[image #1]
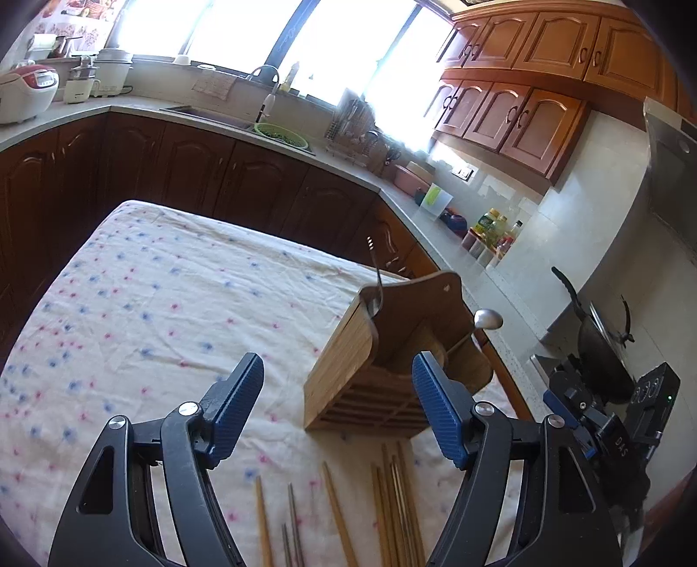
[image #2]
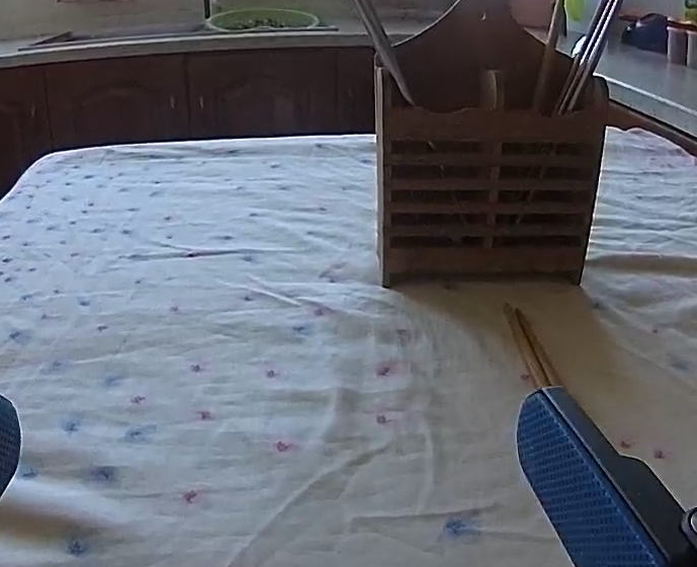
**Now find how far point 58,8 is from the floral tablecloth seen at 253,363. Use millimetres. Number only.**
1857

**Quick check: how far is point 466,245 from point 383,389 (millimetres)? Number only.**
133

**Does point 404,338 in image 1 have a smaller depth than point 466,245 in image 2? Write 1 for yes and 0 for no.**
1

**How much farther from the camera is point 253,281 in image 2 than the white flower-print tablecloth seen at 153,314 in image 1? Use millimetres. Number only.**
154

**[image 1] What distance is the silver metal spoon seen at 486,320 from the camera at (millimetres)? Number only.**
259

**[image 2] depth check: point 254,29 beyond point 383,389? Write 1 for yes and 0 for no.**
1

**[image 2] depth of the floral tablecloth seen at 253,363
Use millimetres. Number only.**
328

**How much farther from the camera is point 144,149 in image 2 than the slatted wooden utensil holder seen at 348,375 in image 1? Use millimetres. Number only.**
473

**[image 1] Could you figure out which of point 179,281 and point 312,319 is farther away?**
point 312,319

